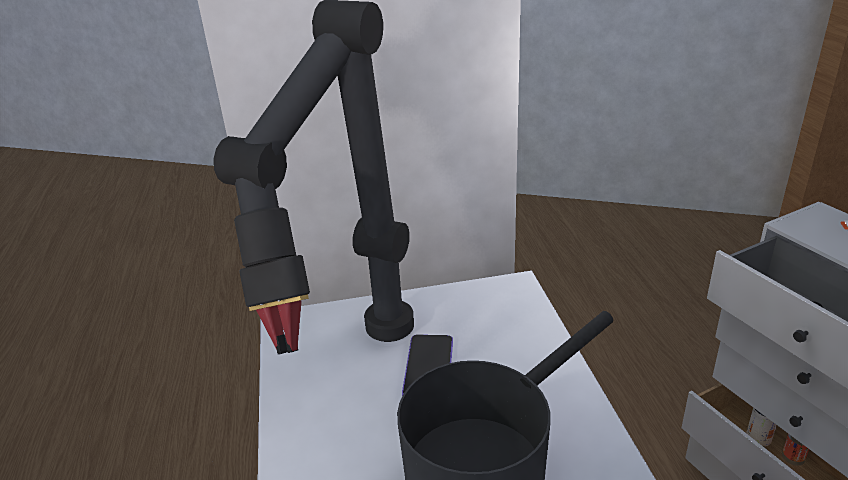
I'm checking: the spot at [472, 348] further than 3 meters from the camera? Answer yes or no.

no

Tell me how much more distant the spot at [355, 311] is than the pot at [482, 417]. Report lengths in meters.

about 0.25 meters

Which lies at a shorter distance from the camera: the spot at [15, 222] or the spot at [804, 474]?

the spot at [804, 474]

